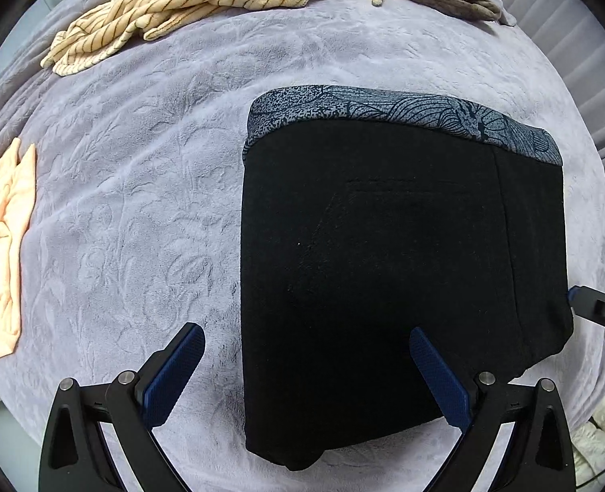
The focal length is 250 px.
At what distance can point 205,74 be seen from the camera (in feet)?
0.554

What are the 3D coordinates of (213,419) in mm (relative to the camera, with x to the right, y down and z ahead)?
(-62, 121, 132)

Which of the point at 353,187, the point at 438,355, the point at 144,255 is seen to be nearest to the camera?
the point at 438,355

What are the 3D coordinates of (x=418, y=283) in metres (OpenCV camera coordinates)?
(0.054, 0.018, 0.105)

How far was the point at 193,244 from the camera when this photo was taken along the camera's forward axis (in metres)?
0.159

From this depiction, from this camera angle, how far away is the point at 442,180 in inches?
4.35

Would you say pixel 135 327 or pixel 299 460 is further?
pixel 135 327

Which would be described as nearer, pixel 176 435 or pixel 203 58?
pixel 176 435

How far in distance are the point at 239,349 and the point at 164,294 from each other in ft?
0.218

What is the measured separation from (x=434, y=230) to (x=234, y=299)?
0.415 ft

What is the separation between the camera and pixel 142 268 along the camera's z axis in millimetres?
154

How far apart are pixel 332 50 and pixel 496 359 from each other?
27.4 cm

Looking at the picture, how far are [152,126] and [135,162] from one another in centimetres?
3.5

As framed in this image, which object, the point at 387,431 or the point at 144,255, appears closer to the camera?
the point at 387,431

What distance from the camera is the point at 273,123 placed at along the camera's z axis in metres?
0.115

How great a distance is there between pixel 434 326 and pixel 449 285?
2.2cm

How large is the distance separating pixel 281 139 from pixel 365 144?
0.136 feet

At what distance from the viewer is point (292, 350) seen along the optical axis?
0.099 metres

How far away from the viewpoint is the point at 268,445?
0.301ft

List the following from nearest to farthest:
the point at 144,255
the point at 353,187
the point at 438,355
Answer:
the point at 438,355 → the point at 353,187 → the point at 144,255

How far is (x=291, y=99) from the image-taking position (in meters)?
0.116

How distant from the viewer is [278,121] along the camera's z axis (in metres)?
0.114

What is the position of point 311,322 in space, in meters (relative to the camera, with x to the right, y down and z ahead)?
(0.004, 0.033, 0.101)
